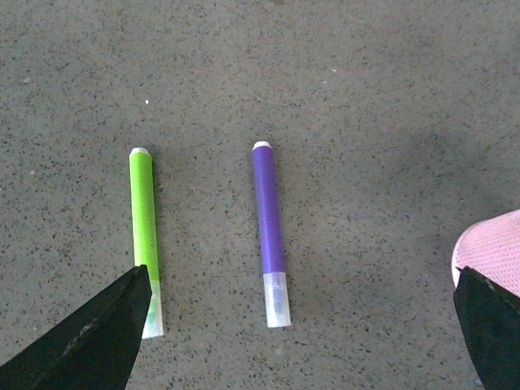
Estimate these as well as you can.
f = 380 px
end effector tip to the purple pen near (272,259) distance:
16cm
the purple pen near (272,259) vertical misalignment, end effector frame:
down 9cm
